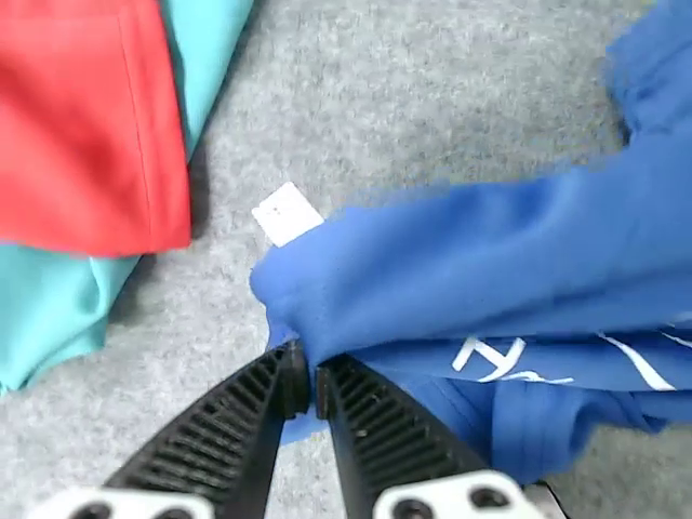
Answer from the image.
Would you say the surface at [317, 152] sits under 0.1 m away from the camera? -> No.
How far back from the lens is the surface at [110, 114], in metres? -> 0.198 m.
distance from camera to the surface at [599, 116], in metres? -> 0.197 m.
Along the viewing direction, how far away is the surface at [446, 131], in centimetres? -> 20.5 cm.
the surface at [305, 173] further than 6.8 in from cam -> Yes.
